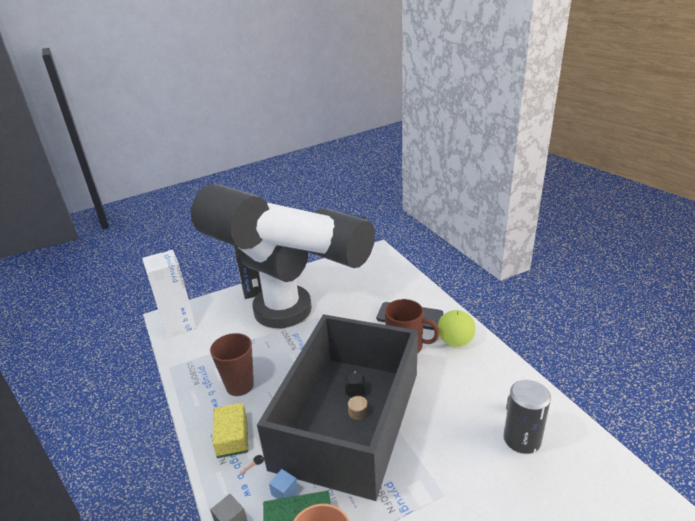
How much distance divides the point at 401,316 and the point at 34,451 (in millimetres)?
973

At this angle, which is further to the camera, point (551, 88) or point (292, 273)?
point (551, 88)

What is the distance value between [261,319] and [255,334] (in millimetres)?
39

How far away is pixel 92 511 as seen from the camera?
1569mm

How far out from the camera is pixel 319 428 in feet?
3.279

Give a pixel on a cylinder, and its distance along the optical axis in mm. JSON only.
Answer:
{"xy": [358, 407], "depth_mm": 1002}

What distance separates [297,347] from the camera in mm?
1199

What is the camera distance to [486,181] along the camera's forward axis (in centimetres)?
231.8

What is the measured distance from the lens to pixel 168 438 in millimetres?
1781

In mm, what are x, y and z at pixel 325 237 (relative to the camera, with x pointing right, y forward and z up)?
(-47, 1132, 49)

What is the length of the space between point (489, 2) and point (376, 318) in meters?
1.405

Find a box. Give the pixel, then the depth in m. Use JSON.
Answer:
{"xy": [169, 293], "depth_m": 1.203}

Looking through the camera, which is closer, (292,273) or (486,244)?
(292,273)

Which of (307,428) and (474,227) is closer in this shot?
(307,428)

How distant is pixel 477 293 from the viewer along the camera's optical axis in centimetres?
235.9

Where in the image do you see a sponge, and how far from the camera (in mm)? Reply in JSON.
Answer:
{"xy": [229, 431], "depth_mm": 958}

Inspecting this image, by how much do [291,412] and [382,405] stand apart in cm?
18.3

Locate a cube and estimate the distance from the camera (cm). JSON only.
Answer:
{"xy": [283, 485], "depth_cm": 86.8}

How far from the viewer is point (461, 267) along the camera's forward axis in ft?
8.336

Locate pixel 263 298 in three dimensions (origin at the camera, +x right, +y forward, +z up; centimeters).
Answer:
(-20.4, 129.1, -9.2)

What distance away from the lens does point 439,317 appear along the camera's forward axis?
125.2 cm
